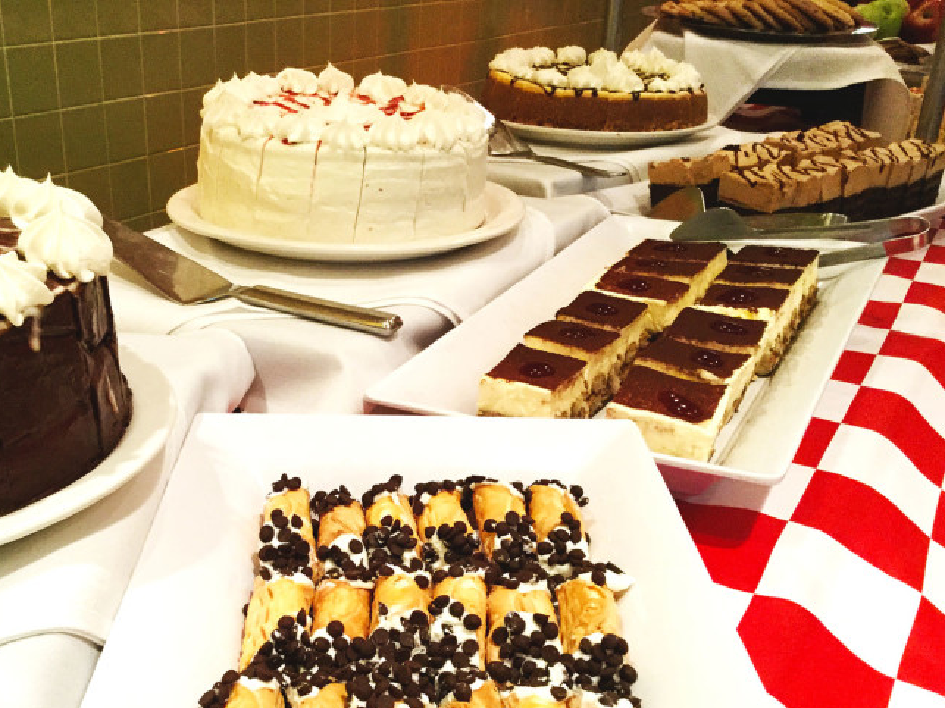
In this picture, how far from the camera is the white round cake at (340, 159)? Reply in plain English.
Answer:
Around 42.7 inches.
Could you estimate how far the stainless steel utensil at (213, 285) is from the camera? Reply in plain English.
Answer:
The stainless steel utensil at (213, 285) sits about 41.9 inches away.
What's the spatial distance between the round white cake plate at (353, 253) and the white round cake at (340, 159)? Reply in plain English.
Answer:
It's about 3.1 inches.
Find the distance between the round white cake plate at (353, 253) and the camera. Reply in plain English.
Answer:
Maybe 43.0 inches.
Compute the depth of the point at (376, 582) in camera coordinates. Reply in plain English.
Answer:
Looks like 31.9 inches.
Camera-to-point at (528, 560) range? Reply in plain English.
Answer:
Close to 32.3 inches.
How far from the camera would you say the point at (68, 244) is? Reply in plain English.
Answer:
I'd say 30.6 inches.
